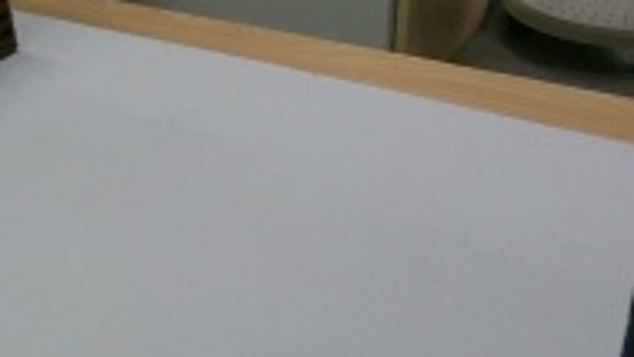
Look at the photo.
[request] Ranking point x=88, y=211 and point x=558, y=51 by distance from the camera, which comes out farther? Answer in a sentence.
[reply] Point x=558, y=51 is more distant.
[request] Could you tell me how far apart point x=75, y=328 and point x=225, y=208 really are? Tell me briefly.
[reply] roughly 10.7 cm
[request] For this image, determine the depth of point x=85, y=151. Answer in a sentence.
[reply] I'd say 42.3 cm.
[request] What is the depth value of point x=91, y=228? Tell me briefly.
[reply] About 35.8 cm from the camera.
